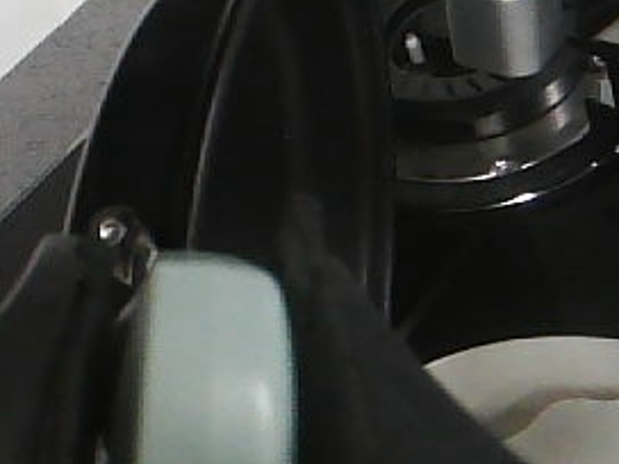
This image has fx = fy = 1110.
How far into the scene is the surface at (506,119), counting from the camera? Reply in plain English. Roughly 19.0 inches from the viewpoint.
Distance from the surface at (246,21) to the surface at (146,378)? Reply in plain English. Roughly 3.1 inches.
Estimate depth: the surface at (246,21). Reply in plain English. That's 6.4 inches.
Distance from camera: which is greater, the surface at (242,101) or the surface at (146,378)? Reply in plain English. the surface at (242,101)
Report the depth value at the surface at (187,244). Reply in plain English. It's roughly 5.7 inches from the lens.
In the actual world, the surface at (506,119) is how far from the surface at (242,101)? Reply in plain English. About 10.2 inches apart.
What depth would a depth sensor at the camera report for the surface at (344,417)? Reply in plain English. Depth: 3.5 inches.
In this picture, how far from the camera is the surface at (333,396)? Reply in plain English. About 3.7 inches from the camera.
